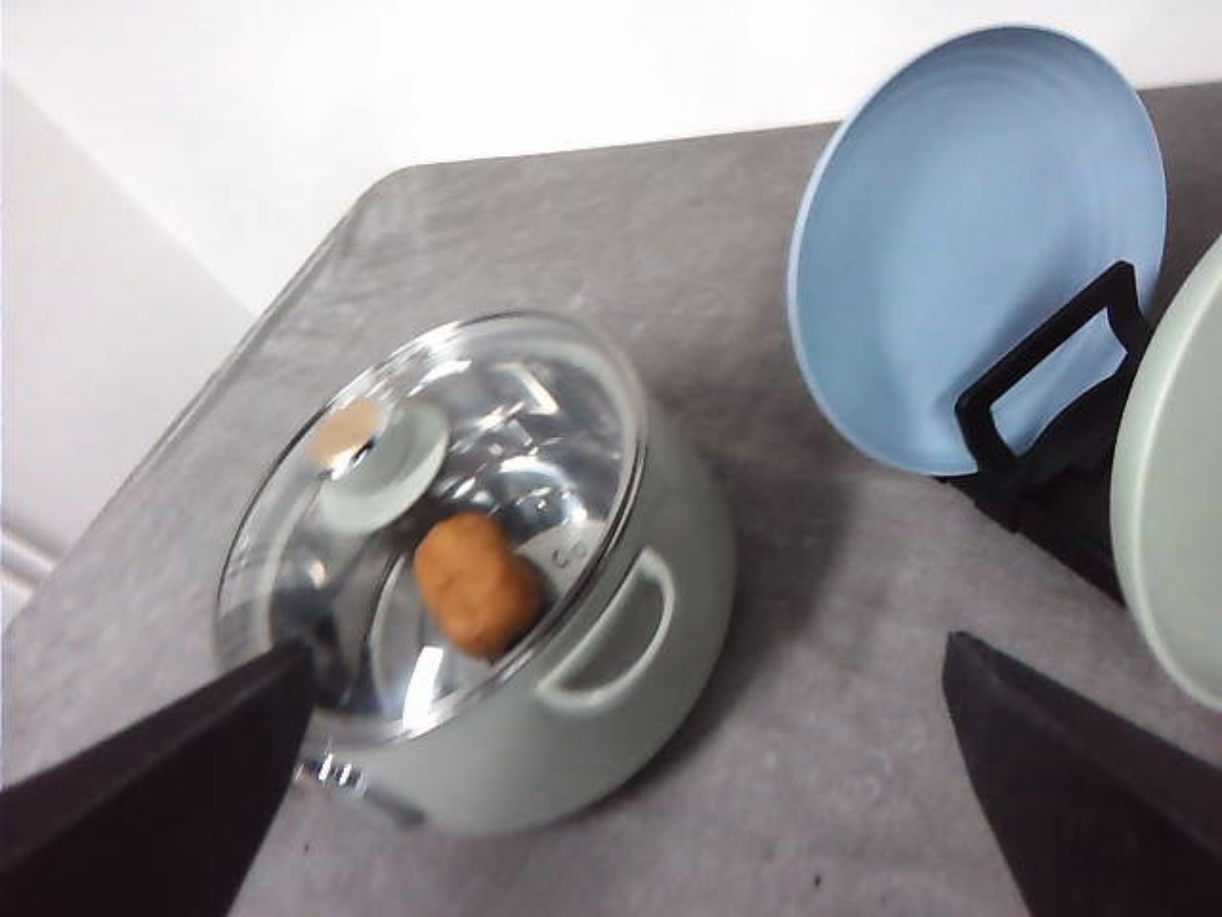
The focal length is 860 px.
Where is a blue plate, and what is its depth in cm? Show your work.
Position in the image: (995, 176)
Opposite edges: (811, 388), (1129, 88)
Apparent span = sqrt((1129 - 811)^2 + (388 - 88)^2) = 437 px
Real span ≈ 19.6 cm
Depth = focal length * real span / apparent span = 860 * 19.6 / 437 = 38.6 cm
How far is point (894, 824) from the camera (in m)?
0.372
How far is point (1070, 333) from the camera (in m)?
0.402
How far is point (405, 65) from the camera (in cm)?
88.1
